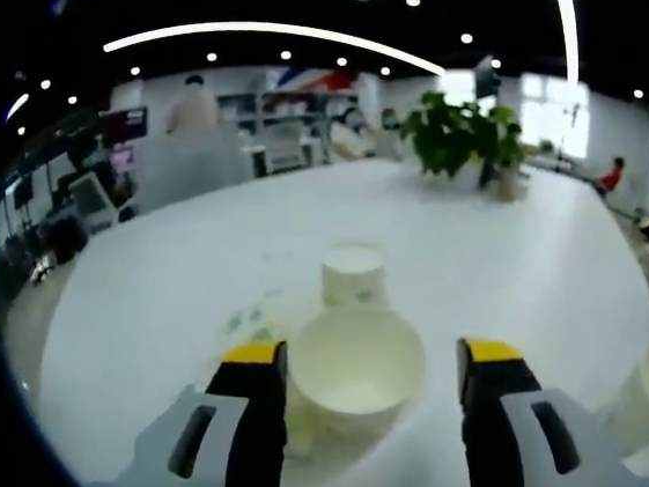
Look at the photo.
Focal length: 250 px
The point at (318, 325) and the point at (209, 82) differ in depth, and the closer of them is the point at (318, 325).
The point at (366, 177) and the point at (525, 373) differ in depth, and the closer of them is the point at (525, 373).
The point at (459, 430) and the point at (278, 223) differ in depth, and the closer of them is the point at (459, 430).
